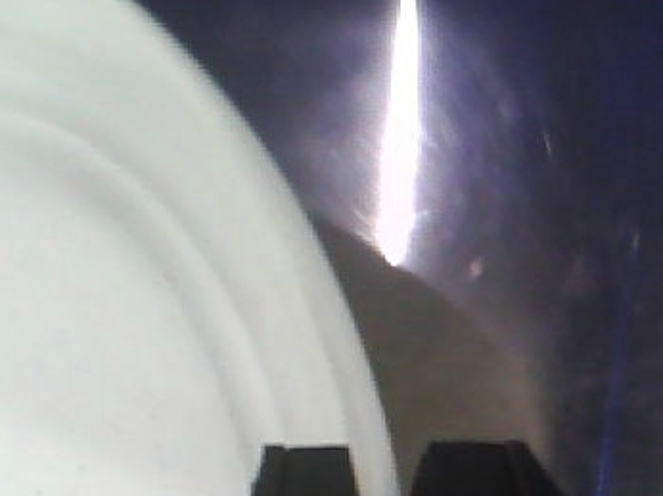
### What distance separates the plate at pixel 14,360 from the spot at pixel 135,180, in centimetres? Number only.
4.5

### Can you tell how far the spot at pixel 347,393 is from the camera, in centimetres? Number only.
11.9

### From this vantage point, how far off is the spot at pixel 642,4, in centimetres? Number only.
20.9

